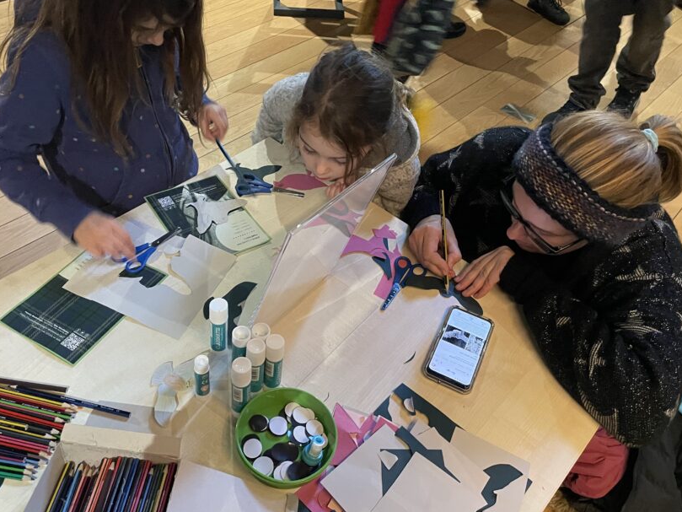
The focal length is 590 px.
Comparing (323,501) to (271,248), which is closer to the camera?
(323,501)

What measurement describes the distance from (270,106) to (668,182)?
0.84 metres

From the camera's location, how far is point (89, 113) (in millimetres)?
1006

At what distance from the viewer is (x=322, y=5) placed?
10.5 feet

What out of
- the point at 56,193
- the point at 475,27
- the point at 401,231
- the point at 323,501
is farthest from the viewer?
the point at 475,27

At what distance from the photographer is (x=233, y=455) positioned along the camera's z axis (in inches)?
33.1

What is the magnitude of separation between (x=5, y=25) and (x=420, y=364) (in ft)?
8.74

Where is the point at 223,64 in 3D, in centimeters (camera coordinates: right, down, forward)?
(-55, -89, 267)

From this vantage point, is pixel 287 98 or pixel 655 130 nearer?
pixel 655 130

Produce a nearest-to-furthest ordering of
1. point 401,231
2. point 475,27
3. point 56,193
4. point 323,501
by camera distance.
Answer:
1. point 323,501
2. point 56,193
3. point 401,231
4. point 475,27

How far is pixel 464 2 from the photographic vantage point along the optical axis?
3504 millimetres

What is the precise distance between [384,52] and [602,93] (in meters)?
1.20

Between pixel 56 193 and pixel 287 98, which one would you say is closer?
pixel 56 193

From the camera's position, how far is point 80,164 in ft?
3.78

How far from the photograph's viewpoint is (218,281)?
1039 millimetres

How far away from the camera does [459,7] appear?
3445 mm

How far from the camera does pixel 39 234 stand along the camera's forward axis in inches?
75.0

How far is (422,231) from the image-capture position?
1.20m

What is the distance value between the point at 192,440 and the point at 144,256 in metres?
0.35

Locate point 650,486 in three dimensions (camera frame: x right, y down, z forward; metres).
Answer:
(0.70, 0.52, 1.41)

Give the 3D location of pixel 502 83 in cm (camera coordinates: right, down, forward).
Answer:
(80, -86, 293)

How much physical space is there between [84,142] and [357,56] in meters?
0.58

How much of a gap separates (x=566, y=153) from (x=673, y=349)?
1.26 ft
